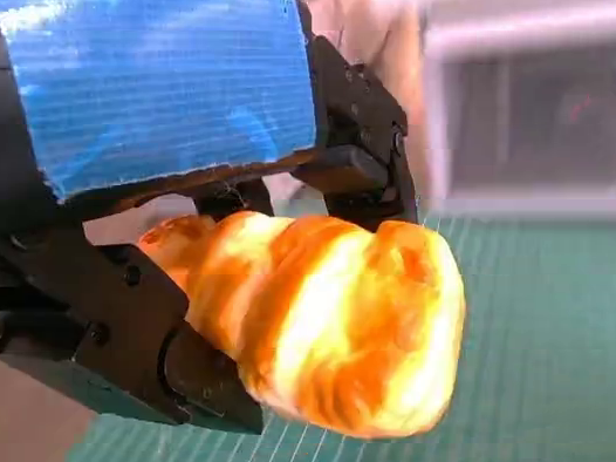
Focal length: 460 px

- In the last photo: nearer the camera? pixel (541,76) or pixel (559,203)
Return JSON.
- {"answer": "pixel (541,76)"}
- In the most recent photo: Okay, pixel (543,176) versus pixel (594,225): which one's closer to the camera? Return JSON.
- {"answer": "pixel (594,225)"}
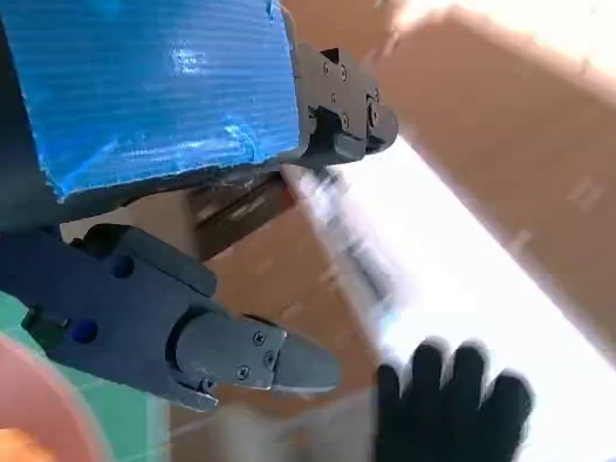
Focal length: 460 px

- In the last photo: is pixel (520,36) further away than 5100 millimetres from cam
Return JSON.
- {"answer": false}
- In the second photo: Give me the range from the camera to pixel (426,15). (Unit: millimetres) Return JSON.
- {"answer_mm": 3796}
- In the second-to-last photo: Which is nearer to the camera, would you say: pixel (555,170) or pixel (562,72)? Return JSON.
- {"answer": "pixel (562,72)"}
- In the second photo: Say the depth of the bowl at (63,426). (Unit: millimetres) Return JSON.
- {"answer_mm": 298}
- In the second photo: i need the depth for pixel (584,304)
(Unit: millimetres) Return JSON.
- {"answer_mm": 1797}
